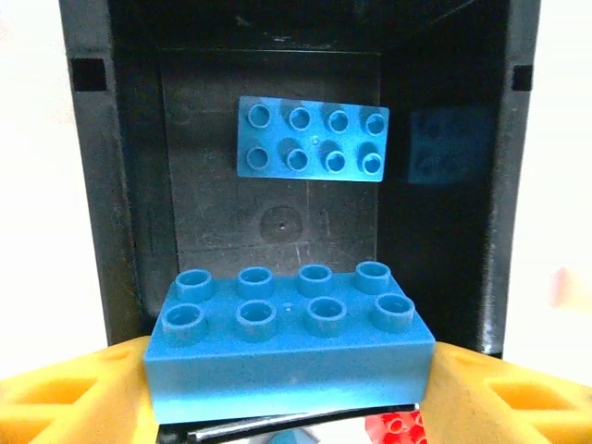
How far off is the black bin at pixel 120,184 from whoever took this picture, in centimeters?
The camera is 8.5 centimeters from the black bin at pixel 120,184.
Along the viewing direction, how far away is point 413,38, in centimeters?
Estimated at 14.1 centimeters.
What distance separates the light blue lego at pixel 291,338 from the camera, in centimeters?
8.1 centimeters from the camera.
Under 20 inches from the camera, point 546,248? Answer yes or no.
Yes.
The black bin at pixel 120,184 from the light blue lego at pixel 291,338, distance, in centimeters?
approx 5.3 centimeters
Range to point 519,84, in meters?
Roughly 0.100 meters from the viewpoint.
